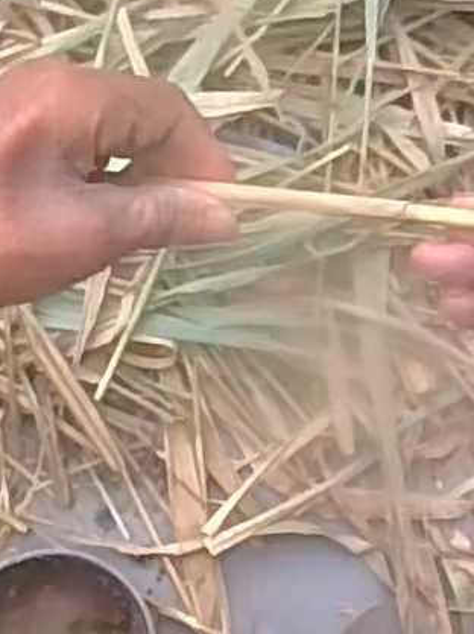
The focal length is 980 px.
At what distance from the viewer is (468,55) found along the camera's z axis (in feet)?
2.851

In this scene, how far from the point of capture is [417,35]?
0.875 m

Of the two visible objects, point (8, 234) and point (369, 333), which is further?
point (369, 333)

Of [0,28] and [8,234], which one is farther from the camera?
[0,28]

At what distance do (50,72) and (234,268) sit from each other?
500mm

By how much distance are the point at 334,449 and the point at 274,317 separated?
127 mm

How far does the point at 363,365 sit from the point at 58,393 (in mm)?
259

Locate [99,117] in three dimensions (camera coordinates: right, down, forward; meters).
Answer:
(-0.045, -0.064, 0.326)

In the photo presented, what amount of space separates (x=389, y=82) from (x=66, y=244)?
579mm

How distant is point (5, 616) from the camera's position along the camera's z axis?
0.760m

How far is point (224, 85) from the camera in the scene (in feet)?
2.584

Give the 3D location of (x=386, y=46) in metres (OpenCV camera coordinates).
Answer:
(0.118, -0.216, 0.858)

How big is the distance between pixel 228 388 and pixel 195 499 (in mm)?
100

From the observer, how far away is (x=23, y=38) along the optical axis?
813mm

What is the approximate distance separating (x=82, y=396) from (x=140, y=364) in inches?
2.53

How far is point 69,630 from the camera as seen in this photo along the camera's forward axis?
30.28 inches

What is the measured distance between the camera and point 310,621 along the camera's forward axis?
2.771ft

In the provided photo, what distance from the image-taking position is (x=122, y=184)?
35.7cm

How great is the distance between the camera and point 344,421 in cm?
85.7

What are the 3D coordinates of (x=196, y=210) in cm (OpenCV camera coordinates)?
(-1.5, -3.8, 36.6)
